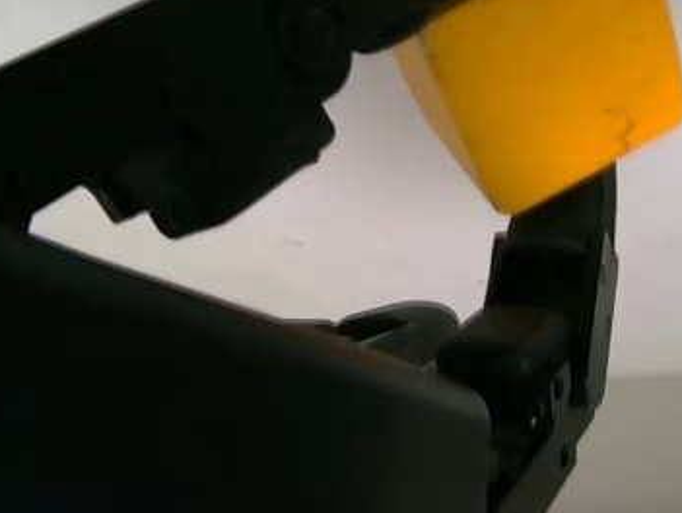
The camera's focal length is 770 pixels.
Prompt: How far into the scene is the point at (x=329, y=183), counting from the camera?
(A) 18.7cm
(B) 35.4cm
(C) 66.9cm
(D) 9.9cm
Response: B

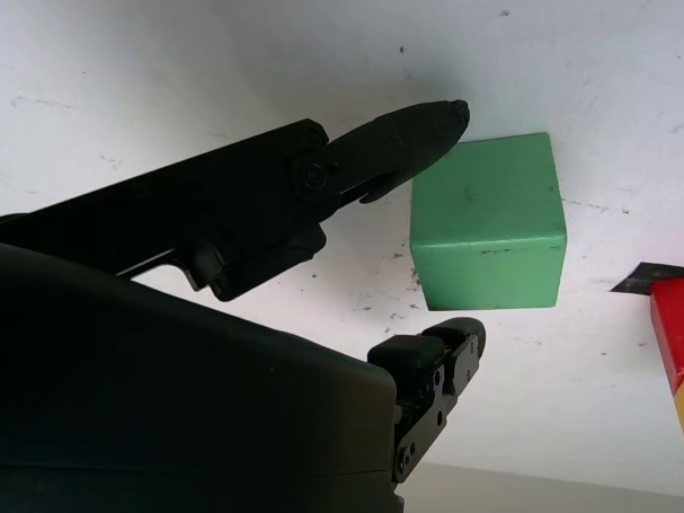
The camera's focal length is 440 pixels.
Prompt: How far into the scene is the point at (x=150, y=233), counting from the camera?
(A) 7.5cm
(B) 13.1cm
Response: A

